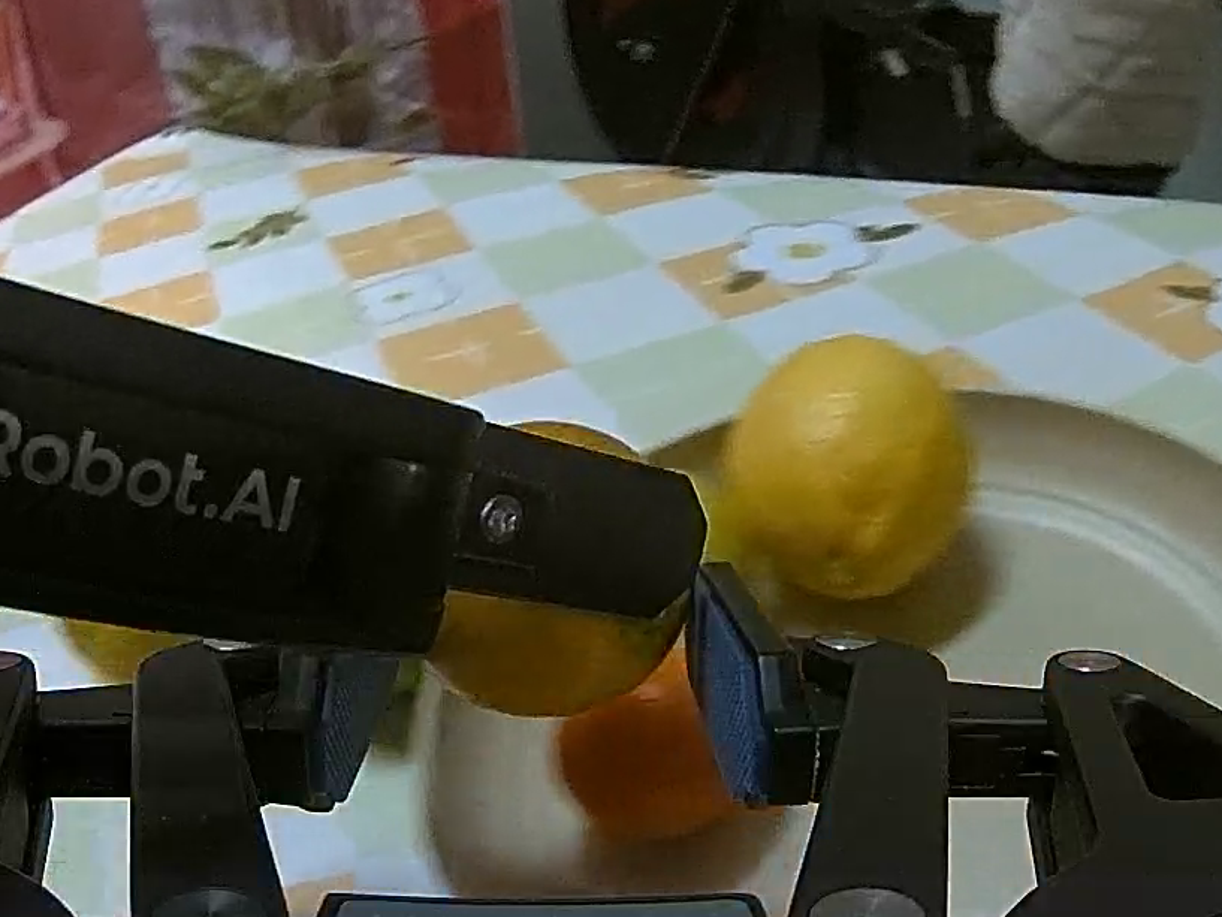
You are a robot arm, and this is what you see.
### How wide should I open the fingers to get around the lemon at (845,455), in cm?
Something like 5.2 cm.

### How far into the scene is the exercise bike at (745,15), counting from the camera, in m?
1.226 m from the camera.

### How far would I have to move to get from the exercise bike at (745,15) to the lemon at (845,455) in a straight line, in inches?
The distance is about 42.8 in.

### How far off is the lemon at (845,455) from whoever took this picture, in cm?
About 22.3 cm.

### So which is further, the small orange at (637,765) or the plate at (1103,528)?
Farther: the plate

